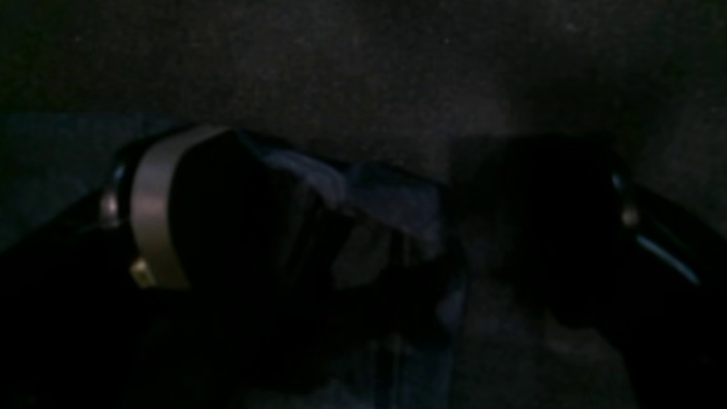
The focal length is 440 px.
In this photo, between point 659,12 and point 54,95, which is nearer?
point 659,12

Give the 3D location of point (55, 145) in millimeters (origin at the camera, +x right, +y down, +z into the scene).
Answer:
(-101, -20, 148)

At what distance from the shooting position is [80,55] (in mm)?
139

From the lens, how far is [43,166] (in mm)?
152

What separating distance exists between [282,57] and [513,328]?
0.331ft

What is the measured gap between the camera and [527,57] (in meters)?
0.107

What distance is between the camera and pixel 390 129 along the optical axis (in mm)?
120

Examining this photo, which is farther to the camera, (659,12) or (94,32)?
(94,32)

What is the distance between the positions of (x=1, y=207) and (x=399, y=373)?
0.502ft

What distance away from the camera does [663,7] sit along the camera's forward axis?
97mm

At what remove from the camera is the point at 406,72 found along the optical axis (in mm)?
115

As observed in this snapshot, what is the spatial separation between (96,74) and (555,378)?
16.7 centimetres

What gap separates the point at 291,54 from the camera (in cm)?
12.2

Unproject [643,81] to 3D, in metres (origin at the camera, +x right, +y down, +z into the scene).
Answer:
(0.067, -0.029, 0.102)

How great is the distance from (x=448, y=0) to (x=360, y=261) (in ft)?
0.223

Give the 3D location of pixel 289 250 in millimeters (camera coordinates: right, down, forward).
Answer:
(-18, 11, 108)

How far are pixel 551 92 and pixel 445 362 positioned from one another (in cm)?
7.2

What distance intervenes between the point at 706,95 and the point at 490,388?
0.319 feet

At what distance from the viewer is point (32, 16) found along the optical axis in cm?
14.0

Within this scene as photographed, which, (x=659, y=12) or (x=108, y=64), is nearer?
(x=659, y=12)

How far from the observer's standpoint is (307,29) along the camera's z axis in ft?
0.391
